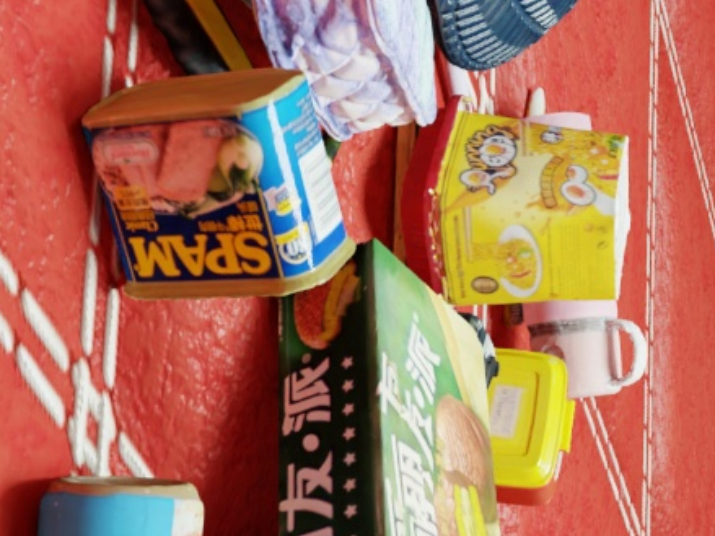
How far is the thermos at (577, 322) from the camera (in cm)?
104.8
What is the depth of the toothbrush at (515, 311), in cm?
110.6
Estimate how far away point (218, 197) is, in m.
0.606
